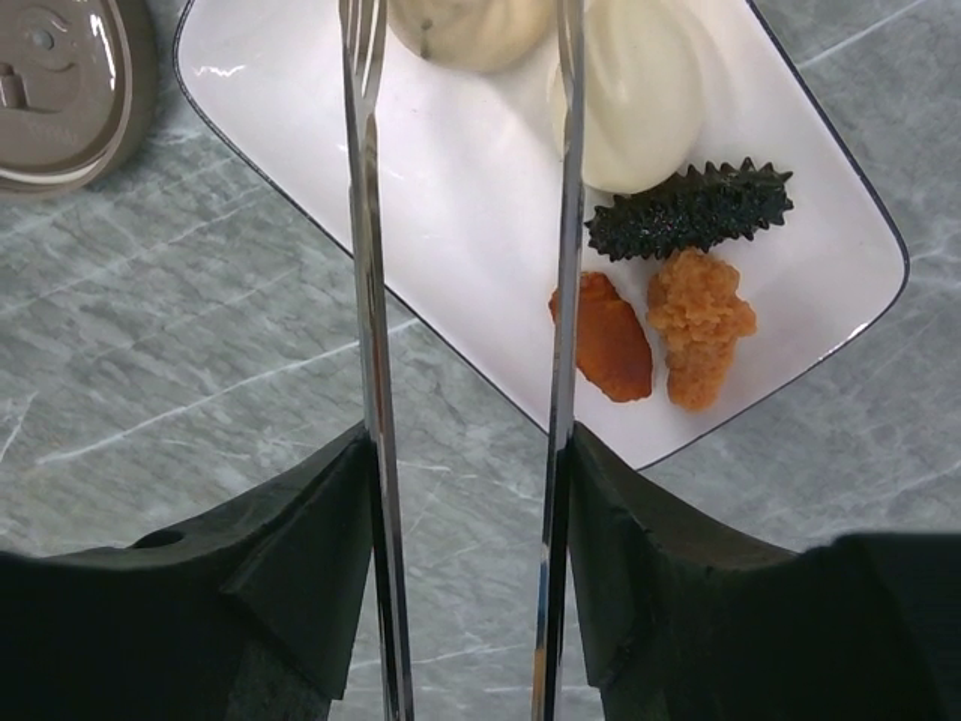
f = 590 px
How much jaw opening does the red-brown chunk seen at column 608, row 338 require?
2.8 centimetres
How wide do my fingers need to spread to hold the orange chunk seen at column 697, row 323?
3.5 centimetres
Estimate the distance from the camera to the orange chunk seen at column 697, row 323.
21.5 centimetres
The white plate vs the pale ball, which is nearer the lens?
the pale ball
In this picture, how far from the camera is the red-brown chunk seen at column 608, row 338?
24.4 centimetres
